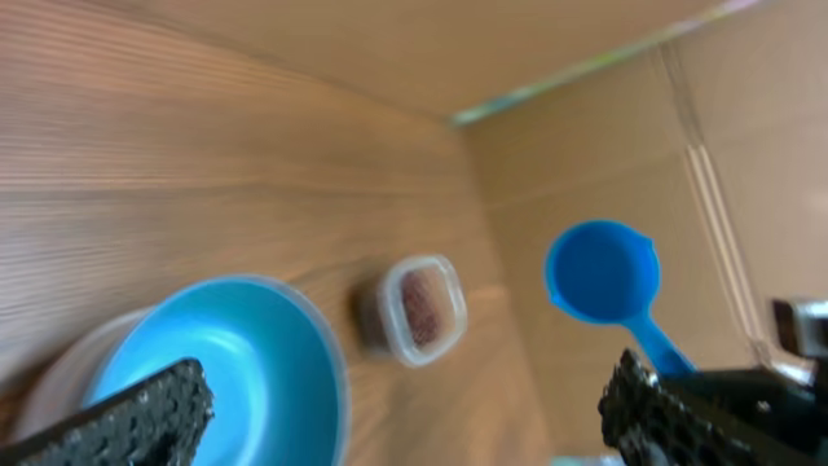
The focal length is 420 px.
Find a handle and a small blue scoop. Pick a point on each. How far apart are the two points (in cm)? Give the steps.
Handle: at (668, 360), depth: about 33.8 cm
Small blue scoop: at (585, 264), depth: about 36.3 cm
Offset across the image: about 9.6 cm
Depth offset = 36.3 - 33.8 = 2.5 cm
Straight-line distance = sqrt(offset across the image^2 + depth offset^2) = sqrt(9.6^2 + 2.5^2) = 9.9 cm
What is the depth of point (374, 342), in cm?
49.3
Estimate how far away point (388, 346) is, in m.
0.474
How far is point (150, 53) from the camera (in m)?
0.367
